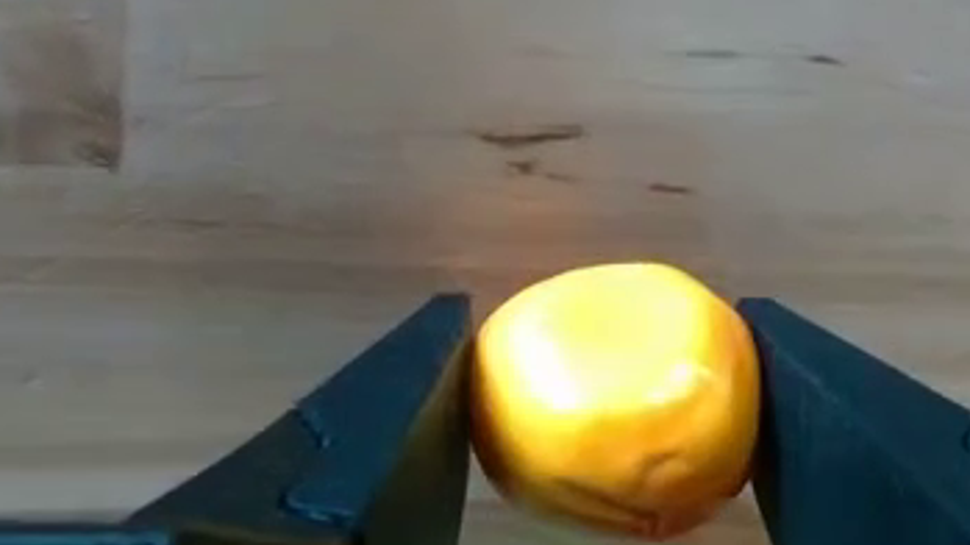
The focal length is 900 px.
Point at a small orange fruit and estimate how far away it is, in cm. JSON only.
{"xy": [618, 396], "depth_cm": 8.3}
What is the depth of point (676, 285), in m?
0.091
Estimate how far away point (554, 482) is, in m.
0.085
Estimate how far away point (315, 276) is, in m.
0.111
